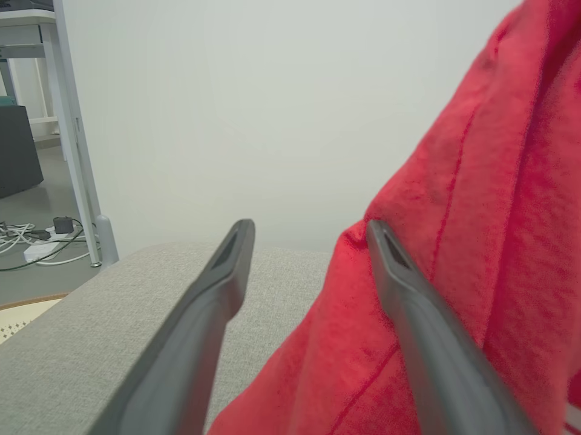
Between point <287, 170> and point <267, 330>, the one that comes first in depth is point <267, 330>.
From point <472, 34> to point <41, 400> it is 0.783 m.
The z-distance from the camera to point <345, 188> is 0.685 m.
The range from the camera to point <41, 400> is 0.240 m.
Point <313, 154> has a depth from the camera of 0.672 m.
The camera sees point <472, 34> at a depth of 0.514 m.
